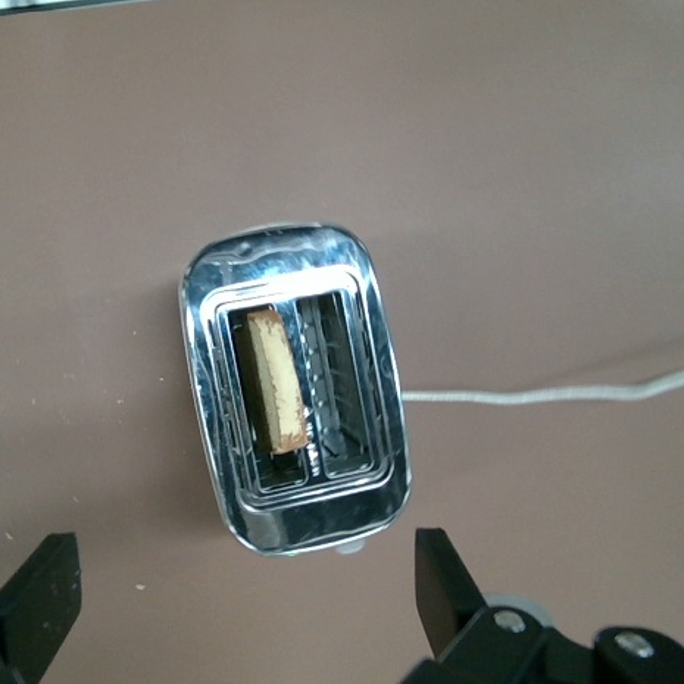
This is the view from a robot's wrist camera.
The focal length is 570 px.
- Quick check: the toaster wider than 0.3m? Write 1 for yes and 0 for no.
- 0
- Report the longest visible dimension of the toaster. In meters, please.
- 0.25m.
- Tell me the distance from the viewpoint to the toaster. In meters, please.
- 0.40m.
